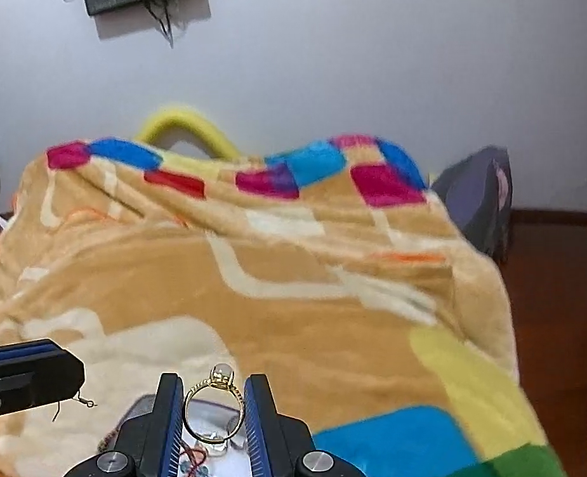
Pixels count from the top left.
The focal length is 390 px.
### Depth of point <181, 143> from the viewer, in meters? Number only.
1.40

### What's the distance from my viewpoint to the bag seen at <480, 202>, in meters? Number only.
1.22

### Estimate how far the bag seen at <480, 202> lies from point <181, 143> in the physical scene. In meters, please. Number only.
1.08

